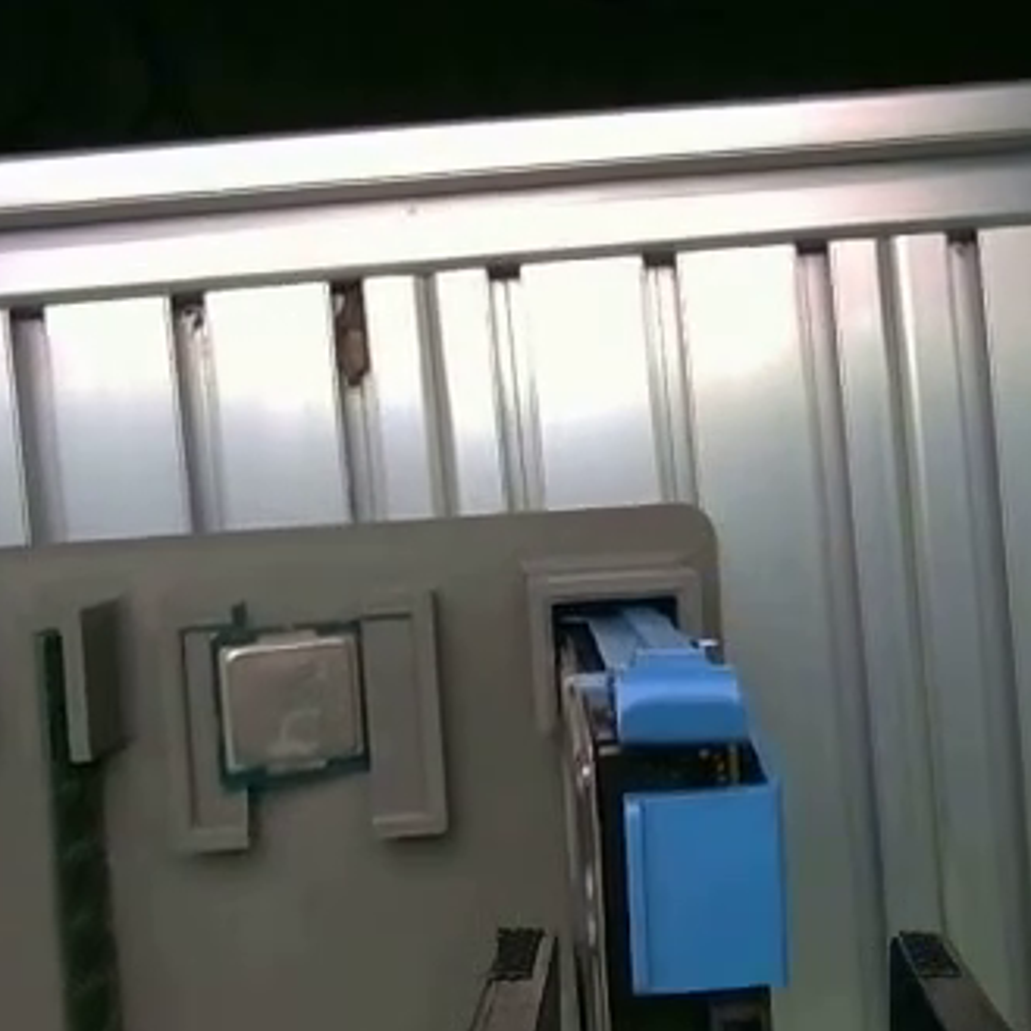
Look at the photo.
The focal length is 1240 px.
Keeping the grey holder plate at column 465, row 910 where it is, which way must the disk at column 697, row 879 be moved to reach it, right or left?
left
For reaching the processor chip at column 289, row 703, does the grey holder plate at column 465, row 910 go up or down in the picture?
up
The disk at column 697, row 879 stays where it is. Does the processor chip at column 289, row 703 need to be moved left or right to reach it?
right
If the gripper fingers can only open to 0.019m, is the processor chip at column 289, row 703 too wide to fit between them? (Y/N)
Y
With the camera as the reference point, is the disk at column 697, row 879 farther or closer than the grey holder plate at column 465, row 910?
closer
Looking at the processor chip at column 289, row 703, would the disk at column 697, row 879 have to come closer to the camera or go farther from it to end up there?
farther
